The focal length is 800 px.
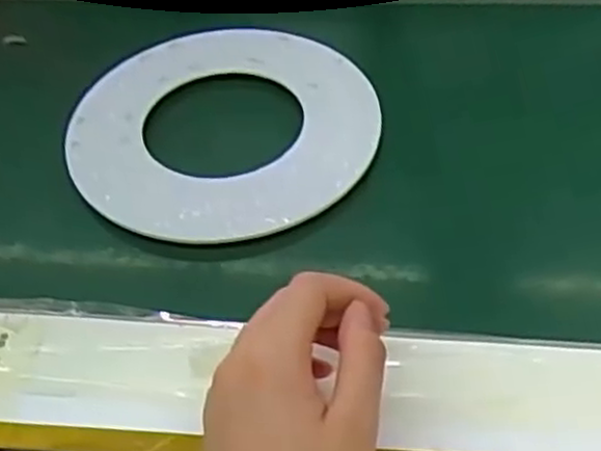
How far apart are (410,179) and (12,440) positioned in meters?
0.319

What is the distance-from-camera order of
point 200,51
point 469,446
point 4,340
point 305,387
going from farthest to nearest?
point 200,51 > point 4,340 > point 469,446 > point 305,387

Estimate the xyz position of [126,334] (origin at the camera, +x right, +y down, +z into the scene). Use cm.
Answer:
(-8.7, 5.4, 39.8)

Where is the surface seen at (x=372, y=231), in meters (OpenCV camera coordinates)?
(0.050, 0.004, 0.561)

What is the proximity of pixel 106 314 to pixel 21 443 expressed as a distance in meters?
0.073

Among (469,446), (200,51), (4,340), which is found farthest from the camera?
(200,51)

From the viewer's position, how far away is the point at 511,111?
0.573 meters

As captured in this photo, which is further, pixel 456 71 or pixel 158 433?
pixel 456 71

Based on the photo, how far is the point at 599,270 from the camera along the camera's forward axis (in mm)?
575

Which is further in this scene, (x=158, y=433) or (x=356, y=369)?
(x=158, y=433)

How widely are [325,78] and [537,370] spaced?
240mm

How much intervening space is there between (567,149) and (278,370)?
361 mm

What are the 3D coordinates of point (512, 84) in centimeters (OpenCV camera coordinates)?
(15.0, -10.0, 57.1)

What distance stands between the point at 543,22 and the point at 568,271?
0.177 meters

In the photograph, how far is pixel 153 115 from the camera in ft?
1.675

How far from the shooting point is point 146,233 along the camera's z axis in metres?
0.450

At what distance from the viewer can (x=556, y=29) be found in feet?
1.847

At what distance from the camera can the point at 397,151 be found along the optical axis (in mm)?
565

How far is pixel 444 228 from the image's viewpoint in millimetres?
570

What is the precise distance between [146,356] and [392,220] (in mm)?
233

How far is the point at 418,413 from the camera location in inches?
14.14

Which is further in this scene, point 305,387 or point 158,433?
point 158,433

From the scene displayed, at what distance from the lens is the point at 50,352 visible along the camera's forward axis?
1.291 feet
